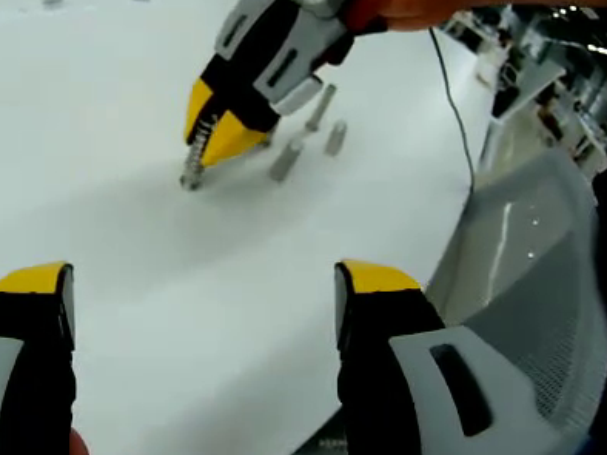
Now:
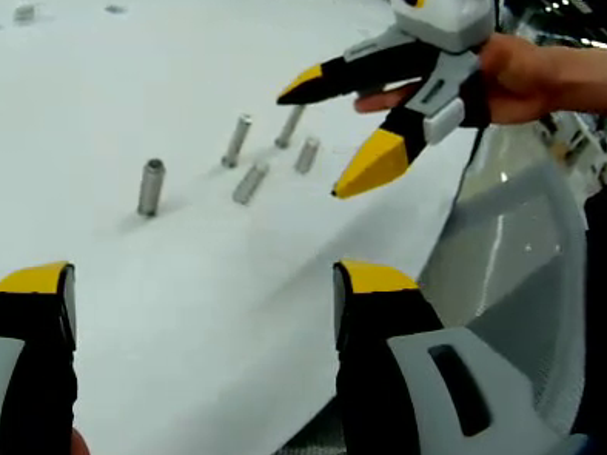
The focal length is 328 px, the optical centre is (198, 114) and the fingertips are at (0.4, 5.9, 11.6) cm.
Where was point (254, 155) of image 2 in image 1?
[288, 135]
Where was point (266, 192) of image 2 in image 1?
[298, 172]
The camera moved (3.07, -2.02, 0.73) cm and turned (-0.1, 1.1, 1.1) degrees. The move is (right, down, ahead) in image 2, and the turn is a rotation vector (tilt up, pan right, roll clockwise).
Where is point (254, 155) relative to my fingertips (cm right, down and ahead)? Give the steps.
In image 1: (288, 135)
Lens distortion: small
Without the rotation = (288, 135) rotated by (0.1, -1.1, -1.1) degrees = (282, 133)
Parallax in x = 282 - 254 = 28 px
Pixels from centre = 282 - 198 = 84 px
Depth = (focal length * move right - pixels from centre * move ahead) / parallax = (328 * 3.07 - 84 * 0.73) / 28 = (1006.96 - 61.32) / 28 = 945.64 / 28 = 33.8 cm
Right of the camera = (x - centre x) * depth / focal length = (254 - 198) * 33.8 / 328 = 5.8 cm
Down from the camera = (y - centre y) * depth / focal length = (155 - 114) * 33.8 / 328 = 4.2 cm
From the fingertips = (right, down, depth) - fingertips = (5.8, 4.2, 33.8) - (0.4, 5.9, 11.6) = (5.4, -1.7, 22.2) cm
Is that point where the fingertips would close? no
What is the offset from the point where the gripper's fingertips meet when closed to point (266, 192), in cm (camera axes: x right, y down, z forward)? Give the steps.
In image 1: (298, 172)
Lens distortion: too large to triangulate
Depth by eye: about 30.1 cm
Right of the camera: about 6.4 cm
Down from the camera: about 7.4 cm
From the fingertips = (right, down, depth) - fingertips = (6.4, 7.4, 30.1) - (0.4, 5.9, 11.6) = (6.0, 1.5, 18.5) cm
Is that point where the fingertips would close? no
